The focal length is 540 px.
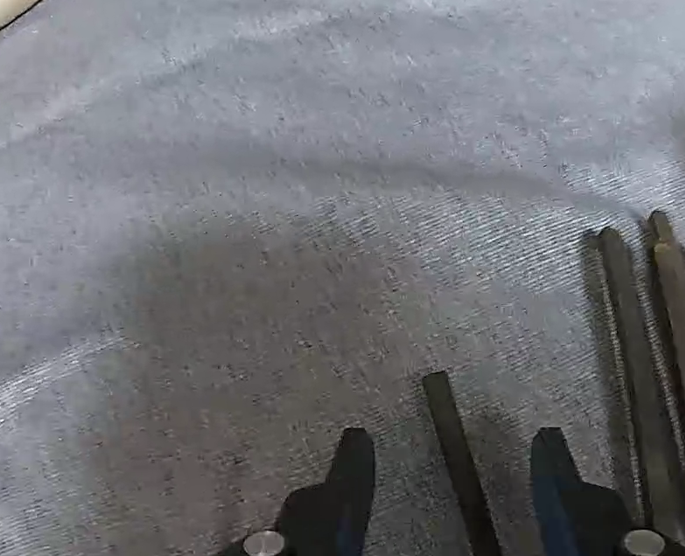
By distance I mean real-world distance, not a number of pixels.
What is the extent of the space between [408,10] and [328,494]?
0.190m

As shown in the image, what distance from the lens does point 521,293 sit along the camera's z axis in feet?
0.486

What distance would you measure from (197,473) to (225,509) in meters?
0.012

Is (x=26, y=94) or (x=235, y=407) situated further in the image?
(x=26, y=94)

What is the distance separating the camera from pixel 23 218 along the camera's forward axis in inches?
6.92

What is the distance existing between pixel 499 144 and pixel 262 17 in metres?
0.116

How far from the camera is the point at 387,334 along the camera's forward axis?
0.480ft

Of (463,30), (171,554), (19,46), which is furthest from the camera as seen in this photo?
(19,46)

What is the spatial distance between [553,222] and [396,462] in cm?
8.7

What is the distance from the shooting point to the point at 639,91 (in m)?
0.180

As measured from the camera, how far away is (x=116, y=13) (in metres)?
0.223

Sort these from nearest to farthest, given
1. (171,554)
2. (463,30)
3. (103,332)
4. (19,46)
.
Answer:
(171,554)
(103,332)
(463,30)
(19,46)

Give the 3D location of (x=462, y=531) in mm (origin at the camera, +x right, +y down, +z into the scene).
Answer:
(28, 64, 122)

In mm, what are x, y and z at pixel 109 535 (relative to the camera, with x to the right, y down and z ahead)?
(-69, 69, 128)

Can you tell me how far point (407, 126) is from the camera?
17.6 cm

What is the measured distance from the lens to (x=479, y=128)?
17.4cm

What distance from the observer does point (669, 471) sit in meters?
0.120

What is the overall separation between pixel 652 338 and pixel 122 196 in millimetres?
176

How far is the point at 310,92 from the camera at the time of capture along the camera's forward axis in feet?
0.612

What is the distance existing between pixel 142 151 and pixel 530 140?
137mm

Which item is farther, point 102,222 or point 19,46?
point 19,46

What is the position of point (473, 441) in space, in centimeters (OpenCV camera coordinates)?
(3.3, 4.3, 13.2)

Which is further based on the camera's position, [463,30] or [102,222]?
[463,30]
